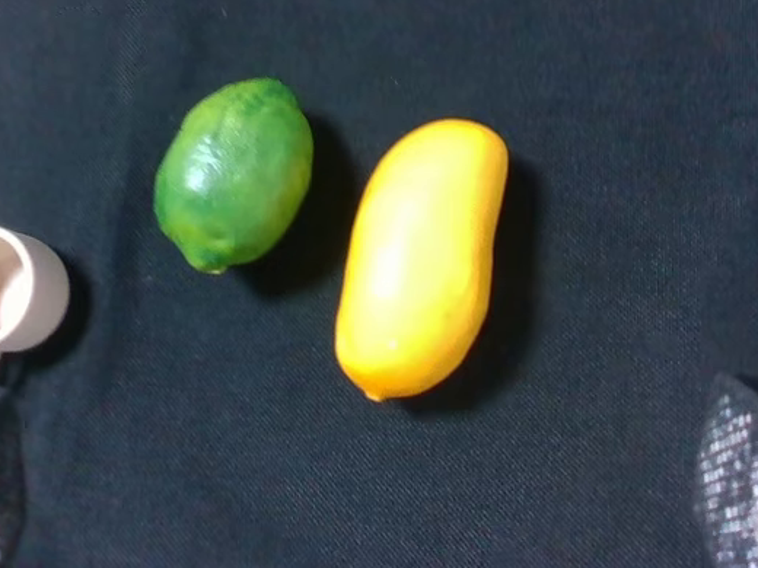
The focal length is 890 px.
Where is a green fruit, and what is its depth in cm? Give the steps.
Pixel: (235, 168)
Opposite edges: (189, 261), (283, 85)
Apparent size = √((283 - 189)² + (261 - 85)²) = 200 px
Physical size ≈ 8.7 cm
Distance from the camera = focal length × physical size / apparent size = 890 × 8.7 / 200 = 38.7 cm
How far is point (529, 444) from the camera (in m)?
0.38
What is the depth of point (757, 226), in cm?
37.8
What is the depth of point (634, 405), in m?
0.37
